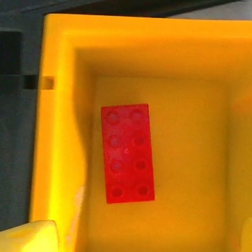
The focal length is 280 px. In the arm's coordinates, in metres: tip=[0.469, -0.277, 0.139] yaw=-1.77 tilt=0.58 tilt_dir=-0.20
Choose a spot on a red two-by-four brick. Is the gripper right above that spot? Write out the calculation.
Red two-by-four brick: pixel (127, 154)
Going straight down, the gripper lands at: (147, 203)
Offset right in the picture ≈ -0.012 m
Offset up in the picture ≈ 0.030 m
Picture right, in the arm's axes = (cos(yaw), sin(yaw)) = (cos(-1.77), sin(-1.77)) = (-0.198, -0.980)
Picture up, in the arm's axes = (-sin(yaw), cos(yaw)) = (0.980, -0.198)
Move = offset right * picture right + offset up * picture up = -0.012 * (-0.198, -0.980) + 0.030 * (0.980, -0.198) = (0.032, 0.006) m
New position = tip + move = (0.469, -0.277) + (0.032, 0.006) = (0.501, -0.271) m
Distance to move = sqrt(0.032^2 + 0.006^2) = 0.033 m
Lined up (within 0.02 m)? 0.033 >= 0.02, so no
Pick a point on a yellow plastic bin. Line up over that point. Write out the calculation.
Yellow plastic bin: pixel (248, 135)
Going straight down, the gripper lands at: (147, 203)
Offset right in the picture ≈ 0.059 m
Offset up in the picture ≈ 0.040 m
Picture right, in the arm's axes = (cos(yaw), sin(yaw)) = (cos(-1.77), sin(-1.77)) = (-0.198, -0.980)
Picture up, in the arm's axes = (-sin(yaw), cos(yaw)) = (0.980, -0.198)
Move = offset right * picture right + offset up * picture up = 0.059 * (-0.198, -0.980) + 0.040 * (0.980, -0.198) = (0.028, -0.066) m
New position = tip + move = (0.469, -0.277) + (0.028, -0.066) = (0.497, -0.343) m
Distance to move = sqrt(0.028^2 + (-0.066)^2) = 0.072 m
Lined up to begin with (within 0.02 m)? 0.072 >= 0.02, so no
